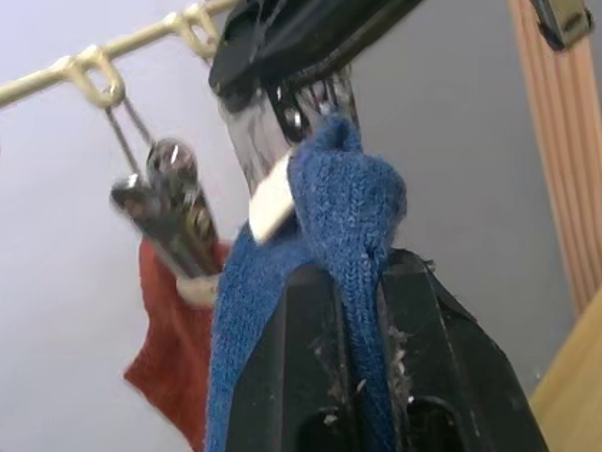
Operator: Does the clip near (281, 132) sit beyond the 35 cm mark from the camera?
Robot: no
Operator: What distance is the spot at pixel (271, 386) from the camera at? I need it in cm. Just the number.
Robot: 7.0
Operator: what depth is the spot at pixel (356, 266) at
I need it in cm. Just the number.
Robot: 8.5
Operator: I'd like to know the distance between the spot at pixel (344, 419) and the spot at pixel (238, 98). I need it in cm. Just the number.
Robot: 9.8
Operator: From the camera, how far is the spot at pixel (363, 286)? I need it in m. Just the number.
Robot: 0.084
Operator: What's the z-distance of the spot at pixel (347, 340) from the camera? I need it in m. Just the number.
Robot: 0.077
